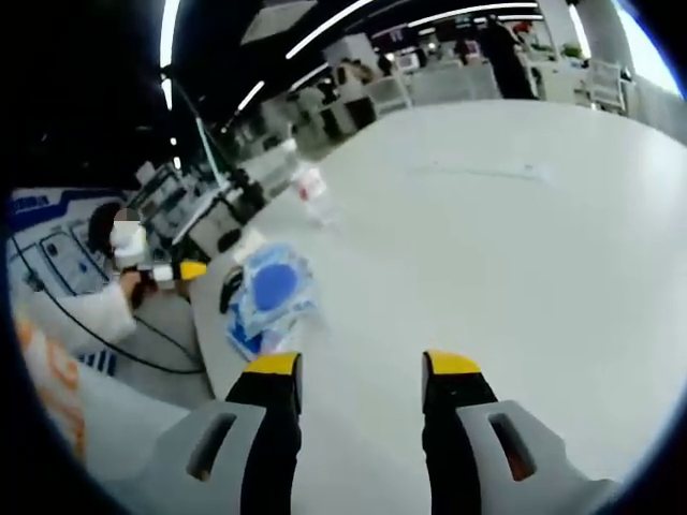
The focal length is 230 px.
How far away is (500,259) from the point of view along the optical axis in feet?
0.73

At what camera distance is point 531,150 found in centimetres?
32.4

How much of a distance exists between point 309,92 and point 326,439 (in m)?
4.44

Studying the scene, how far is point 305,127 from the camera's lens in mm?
3679

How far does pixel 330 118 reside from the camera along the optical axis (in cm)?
360.6

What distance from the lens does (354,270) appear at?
316 millimetres

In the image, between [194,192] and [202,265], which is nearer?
[202,265]

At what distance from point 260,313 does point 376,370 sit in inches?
6.65

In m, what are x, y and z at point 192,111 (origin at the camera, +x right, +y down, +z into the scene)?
(-0.574, -0.493, 0.530)

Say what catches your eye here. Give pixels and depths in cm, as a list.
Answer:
- wipes pack (274,288): 32.0 cm

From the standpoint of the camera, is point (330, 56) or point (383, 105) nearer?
point (383, 105)

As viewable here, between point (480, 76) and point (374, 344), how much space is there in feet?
3.57

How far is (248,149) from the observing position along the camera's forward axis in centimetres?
357.8

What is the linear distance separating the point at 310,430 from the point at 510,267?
0.28 m

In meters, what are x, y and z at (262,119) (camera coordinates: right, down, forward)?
(-1.729, -2.438, 3.461)

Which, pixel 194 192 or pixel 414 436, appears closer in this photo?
pixel 414 436

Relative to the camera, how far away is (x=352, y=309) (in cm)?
27.1

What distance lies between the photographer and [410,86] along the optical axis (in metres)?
0.90
